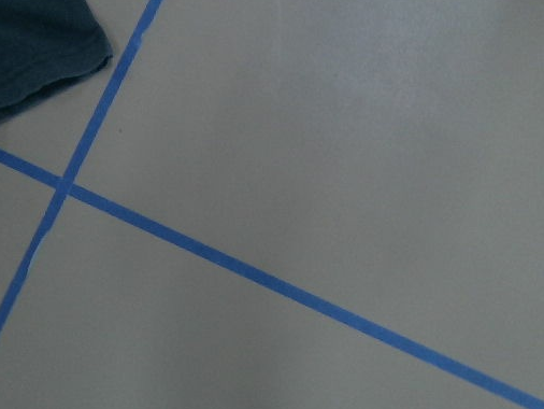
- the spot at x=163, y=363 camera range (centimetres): 37.1
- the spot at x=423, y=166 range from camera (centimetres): 38.1
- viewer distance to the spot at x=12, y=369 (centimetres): 37.0
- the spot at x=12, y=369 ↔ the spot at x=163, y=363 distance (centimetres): 11.5
